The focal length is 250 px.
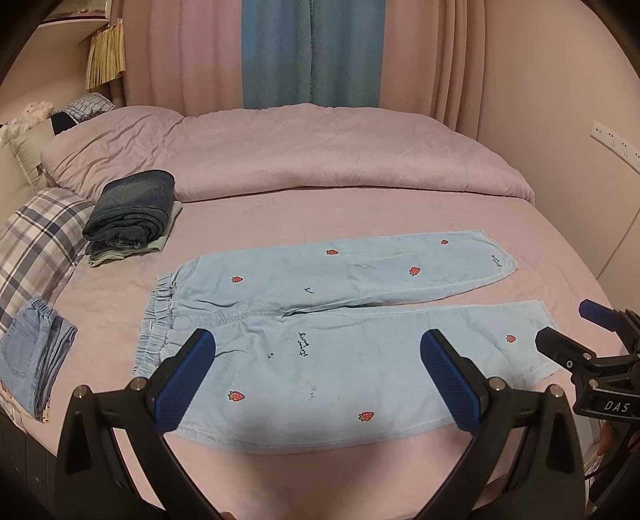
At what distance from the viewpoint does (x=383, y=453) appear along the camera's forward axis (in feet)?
0.69

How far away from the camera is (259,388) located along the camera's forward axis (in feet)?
0.90

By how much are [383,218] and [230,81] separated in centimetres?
117.2

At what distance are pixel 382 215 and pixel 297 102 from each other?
1019 mm

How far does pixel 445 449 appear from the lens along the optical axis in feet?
0.67

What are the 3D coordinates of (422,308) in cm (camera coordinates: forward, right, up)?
(36.2, 15.7, -7.3)

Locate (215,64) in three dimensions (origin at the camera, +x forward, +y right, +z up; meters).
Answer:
(0.917, -0.573, 1.061)

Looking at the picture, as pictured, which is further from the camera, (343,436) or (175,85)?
(175,85)

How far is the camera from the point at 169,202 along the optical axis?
51.6 centimetres

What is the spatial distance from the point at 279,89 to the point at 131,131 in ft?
2.64

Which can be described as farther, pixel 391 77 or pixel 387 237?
pixel 391 77

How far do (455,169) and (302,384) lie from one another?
730 millimetres

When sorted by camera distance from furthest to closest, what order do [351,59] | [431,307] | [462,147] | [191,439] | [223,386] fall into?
1. [351,59]
2. [462,147]
3. [431,307]
4. [223,386]
5. [191,439]

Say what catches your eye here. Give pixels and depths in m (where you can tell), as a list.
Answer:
- bunched pink duvet (300, 156): 0.623 m
- bed sheet (320, 468): 0.200 m
- plaid pillow (36, 236)

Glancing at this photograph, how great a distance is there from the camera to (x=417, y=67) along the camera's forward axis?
105.8 centimetres

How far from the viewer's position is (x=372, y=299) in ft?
1.25

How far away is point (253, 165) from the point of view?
606mm

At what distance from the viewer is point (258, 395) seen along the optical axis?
0.872ft
